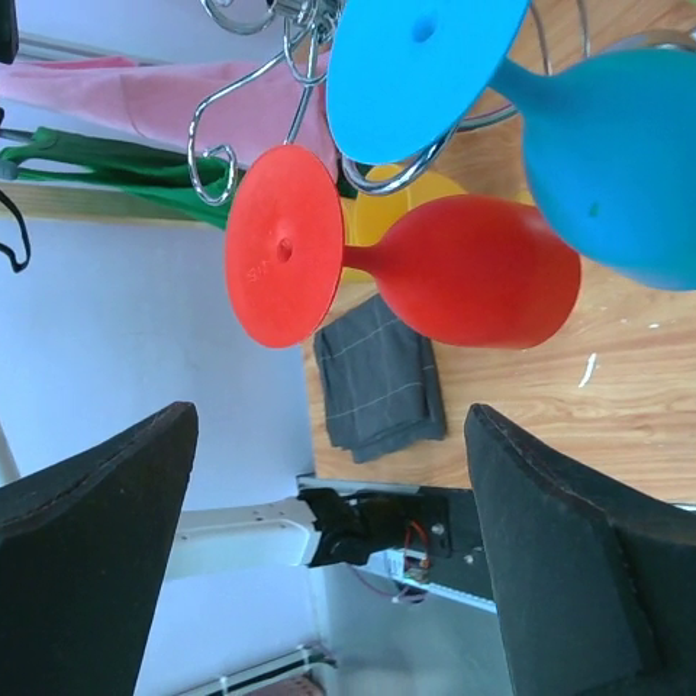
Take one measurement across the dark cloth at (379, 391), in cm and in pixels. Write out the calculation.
True size ~ 19.7 cm
Opposite edges: (365, 304), (390, 451)
Size in the image = sqrt((390 - 365)**2 + (451 - 304)**2) = 149 px
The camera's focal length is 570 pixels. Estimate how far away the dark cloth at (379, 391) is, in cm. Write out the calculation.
Distance from the camera = focal length * true size / size in the image = 570 * 19.7 / 149 = 75.4 cm
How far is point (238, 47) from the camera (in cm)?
96.4
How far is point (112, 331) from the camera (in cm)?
88.6
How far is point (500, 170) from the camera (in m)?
0.567
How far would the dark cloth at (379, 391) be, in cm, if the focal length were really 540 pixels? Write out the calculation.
Distance from the camera = focal length * true size / size in the image = 540 * 19.7 / 149 = 71.4 cm
